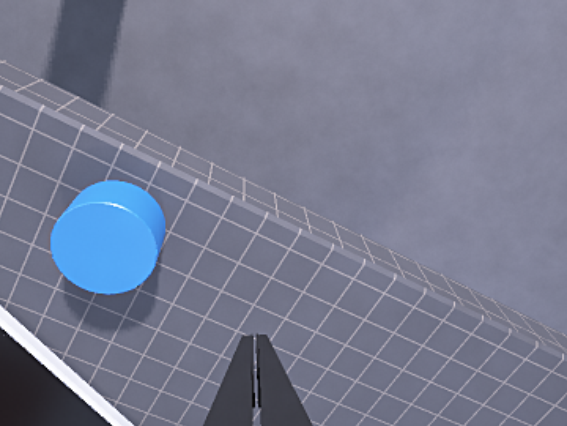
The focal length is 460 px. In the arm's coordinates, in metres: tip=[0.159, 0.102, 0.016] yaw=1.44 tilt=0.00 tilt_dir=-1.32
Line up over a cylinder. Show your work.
Cylinder: pixel (109, 237)
Spot straight below the gripper: (252, 248)
Offset right in the picture ≈ -0.054 m
Offset up in the picture ≈ 0.019 m
Picture right, in the arm's axes = (cos(yaw), sin(yaw)) = (cos(1.44), sin(1.44)) = (0.130, 0.991)
Picture up, in the arm's axes = (-sin(yaw), cos(yaw)) = (-0.991, 0.130)
Move = offset right × picture right + offset up × picture up = -0.054 × (0.130, 0.991) + 0.019 × (-0.991, 0.130) = (-0.026, -0.051) m
Goal = tip + move = (0.159, 0.102) + (-0.026, -0.051) = (0.133, 0.051) m
Distance to move = √((-0.026)² + (-0.051)²) = 0.057 m
Lined up before the move (within 0.02 m)? 0.057 ≥ 0.02, so no
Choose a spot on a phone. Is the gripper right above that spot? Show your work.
Phone: pixel (24, 414)
Spot straight below the gripper: (252, 248)
Offset right in the picture ≈ -0.112 m
Offset up in the picture ≈ -0.082 m
Picture right, in the arm's axes = (cos(yaw), sin(yaw)) = (cos(1.44), sin(1.44)) = (0.130, 0.991)
Picture up, in the arm's axes = (-sin(yaw), cos(yaw)) = (-0.991, 0.130)
Move = offset right × picture right + offset up × picture up = -0.112 × (0.130, 0.991) + (-0.082) × (-0.991, 0.130) = (0.067, -0.122) m
Goal = tip + move = (0.159, 0.102) + (0.067, -0.122) = (0.226, -0.020) m
Distance to move = √(0.067² + (-0.122)²) = 0.139 m
Lined up (within 0.02 m)? 0.139 ≥ 0.02, so no
